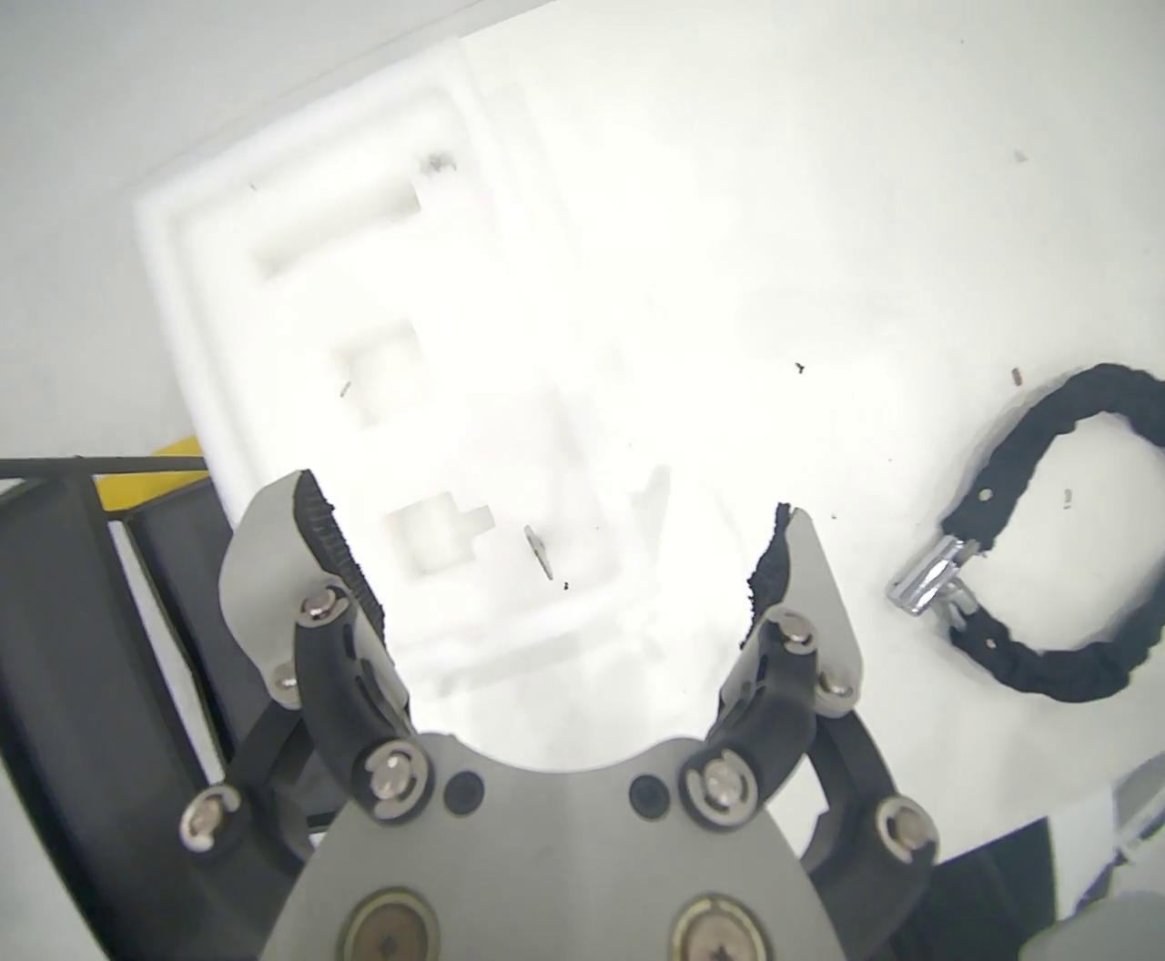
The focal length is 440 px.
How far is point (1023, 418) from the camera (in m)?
0.226
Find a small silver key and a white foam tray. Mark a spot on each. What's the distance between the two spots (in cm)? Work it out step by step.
Small silver key: at (539, 552), depth ≈ 21.6 cm
White foam tray: at (300, 219), depth ≈ 21.5 cm
Gap in the image plane ≈ 21.0 cm
Depth gap = 21.6 - 21.5 = 0.1 cm
Straight-line distance = sqrt(gap in the image plane^2 + depth gap^2) = sqrt(21.0^2 + 0.1^2) = 21.0 cm
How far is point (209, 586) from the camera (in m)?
0.918
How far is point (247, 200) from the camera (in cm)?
21.4
